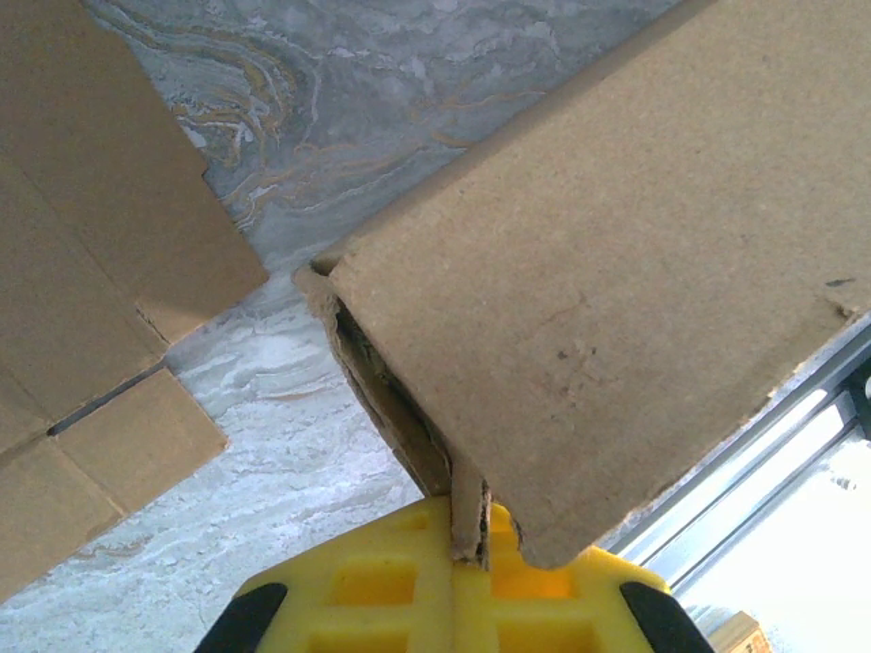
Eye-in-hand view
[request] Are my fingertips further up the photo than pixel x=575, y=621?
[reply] yes
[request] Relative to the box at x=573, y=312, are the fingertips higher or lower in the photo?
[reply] lower
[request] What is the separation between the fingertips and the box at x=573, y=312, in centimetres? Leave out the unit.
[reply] 4.6
